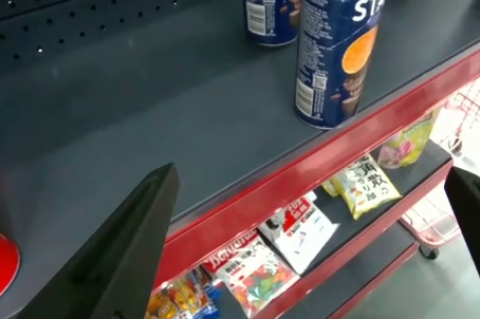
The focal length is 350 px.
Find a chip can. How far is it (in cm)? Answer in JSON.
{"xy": [338, 21], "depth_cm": 27.1}
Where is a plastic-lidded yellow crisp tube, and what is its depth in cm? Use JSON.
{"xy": [365, 187], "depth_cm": 78.7}
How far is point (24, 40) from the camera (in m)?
0.39
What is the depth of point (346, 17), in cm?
26.7
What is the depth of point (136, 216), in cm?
9.6
